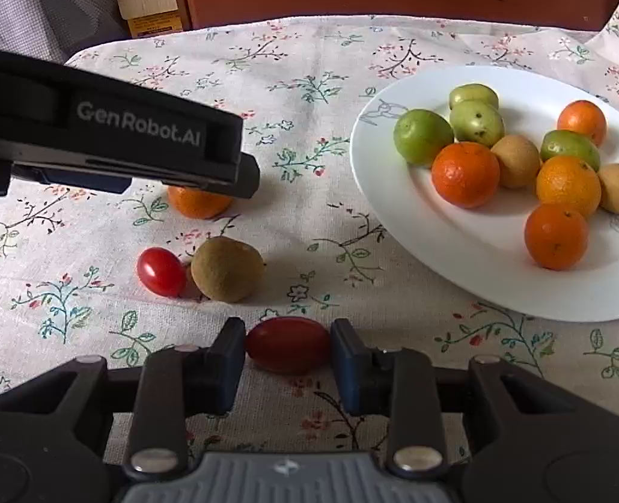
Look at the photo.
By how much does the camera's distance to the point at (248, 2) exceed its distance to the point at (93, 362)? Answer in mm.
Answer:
274 mm
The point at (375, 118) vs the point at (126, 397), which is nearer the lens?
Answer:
the point at (126, 397)
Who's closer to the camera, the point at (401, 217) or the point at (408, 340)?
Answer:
the point at (408, 340)
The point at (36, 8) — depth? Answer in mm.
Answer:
414 mm
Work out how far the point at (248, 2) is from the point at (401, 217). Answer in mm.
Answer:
283 mm
